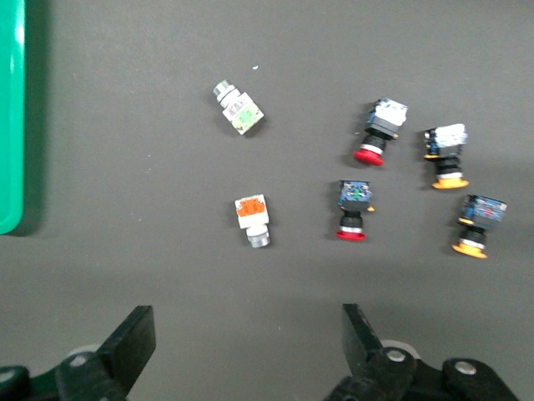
Is the separation between the green tray @ 10,181 and the tool tip below 30 cm?
No.
